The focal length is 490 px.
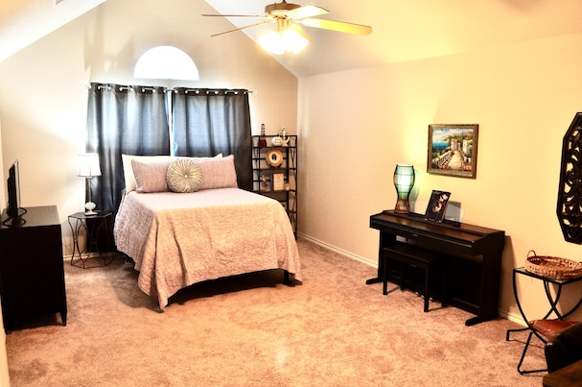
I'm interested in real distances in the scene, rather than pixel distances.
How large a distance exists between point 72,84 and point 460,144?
151 inches

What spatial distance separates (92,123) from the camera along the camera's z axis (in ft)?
16.7

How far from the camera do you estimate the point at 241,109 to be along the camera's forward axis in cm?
581

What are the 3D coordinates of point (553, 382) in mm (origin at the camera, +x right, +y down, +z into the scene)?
(779, 560, 1456)

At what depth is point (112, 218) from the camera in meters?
5.27

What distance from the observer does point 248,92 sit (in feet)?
19.4

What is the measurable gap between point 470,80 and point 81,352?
137 inches

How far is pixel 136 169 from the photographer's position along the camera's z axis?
4.88 metres

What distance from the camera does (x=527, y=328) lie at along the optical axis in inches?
135

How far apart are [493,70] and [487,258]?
1.41 meters

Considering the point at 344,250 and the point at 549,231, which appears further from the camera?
the point at 344,250

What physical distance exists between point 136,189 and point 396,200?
8.44 ft

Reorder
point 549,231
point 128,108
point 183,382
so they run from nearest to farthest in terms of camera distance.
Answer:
point 183,382, point 549,231, point 128,108

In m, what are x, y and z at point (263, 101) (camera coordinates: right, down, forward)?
(-0.35, -1.14, 6.06)

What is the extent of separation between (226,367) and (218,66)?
381cm

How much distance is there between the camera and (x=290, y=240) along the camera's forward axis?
4369 millimetres

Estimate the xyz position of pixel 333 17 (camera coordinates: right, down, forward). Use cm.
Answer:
(38, -158, 441)

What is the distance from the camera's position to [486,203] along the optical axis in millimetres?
3831

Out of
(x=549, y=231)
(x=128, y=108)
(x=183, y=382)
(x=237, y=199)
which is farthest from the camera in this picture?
(x=128, y=108)

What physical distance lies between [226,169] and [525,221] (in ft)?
9.73

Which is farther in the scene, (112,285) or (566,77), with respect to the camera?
(112,285)

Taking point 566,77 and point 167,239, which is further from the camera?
point 167,239

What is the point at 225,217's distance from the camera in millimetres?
4114
